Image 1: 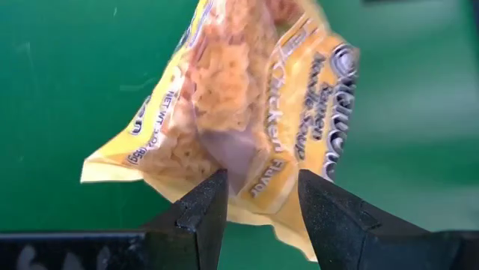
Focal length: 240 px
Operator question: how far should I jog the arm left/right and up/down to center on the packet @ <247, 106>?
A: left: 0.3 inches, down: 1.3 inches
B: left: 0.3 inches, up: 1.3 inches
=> B
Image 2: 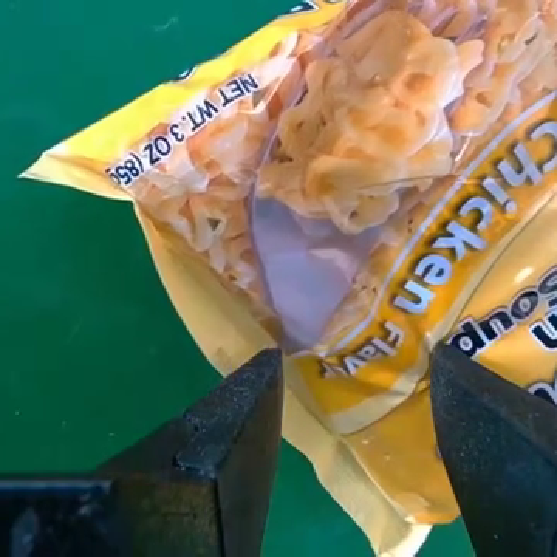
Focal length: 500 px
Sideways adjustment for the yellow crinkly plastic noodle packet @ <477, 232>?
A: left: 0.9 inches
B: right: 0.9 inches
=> B
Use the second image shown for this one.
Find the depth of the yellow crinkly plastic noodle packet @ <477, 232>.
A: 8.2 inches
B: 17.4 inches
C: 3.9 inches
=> C
